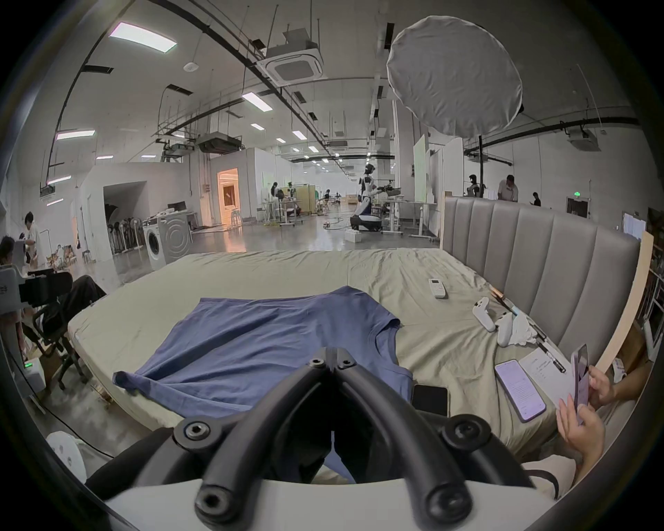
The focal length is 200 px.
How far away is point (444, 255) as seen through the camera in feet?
3.329

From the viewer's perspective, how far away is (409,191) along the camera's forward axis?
5.202 meters

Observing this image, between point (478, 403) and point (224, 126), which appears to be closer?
point (478, 403)

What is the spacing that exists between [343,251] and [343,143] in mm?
7160

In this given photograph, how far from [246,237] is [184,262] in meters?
3.621

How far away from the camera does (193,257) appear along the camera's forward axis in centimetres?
126.0

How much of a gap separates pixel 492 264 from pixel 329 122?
8.007 metres

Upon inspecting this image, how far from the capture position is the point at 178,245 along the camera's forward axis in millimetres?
2345

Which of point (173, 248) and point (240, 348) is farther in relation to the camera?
point (173, 248)

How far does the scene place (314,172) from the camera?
688.5 cm

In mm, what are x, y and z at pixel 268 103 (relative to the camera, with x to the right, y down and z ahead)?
(-1653, -4205, 3782)

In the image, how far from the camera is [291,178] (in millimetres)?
6959

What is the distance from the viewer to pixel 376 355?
1.293 ft

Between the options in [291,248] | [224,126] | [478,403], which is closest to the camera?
[478,403]

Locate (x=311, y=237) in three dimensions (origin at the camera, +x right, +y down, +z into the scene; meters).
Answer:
(-0.427, -0.579, 3.999)

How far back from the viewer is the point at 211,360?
1.215 ft

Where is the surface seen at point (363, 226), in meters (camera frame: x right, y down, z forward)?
(0.708, -0.879, 4.275)

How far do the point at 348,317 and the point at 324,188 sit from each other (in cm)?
715.8

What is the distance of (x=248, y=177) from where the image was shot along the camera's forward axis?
646.7 cm

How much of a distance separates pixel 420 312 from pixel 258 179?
7434 millimetres

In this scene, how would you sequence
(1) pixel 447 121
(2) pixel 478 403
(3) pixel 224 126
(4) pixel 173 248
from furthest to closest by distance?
(3) pixel 224 126 > (4) pixel 173 248 > (1) pixel 447 121 > (2) pixel 478 403

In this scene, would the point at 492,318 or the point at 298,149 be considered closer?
the point at 492,318

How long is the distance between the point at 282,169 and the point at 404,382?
8.038 meters
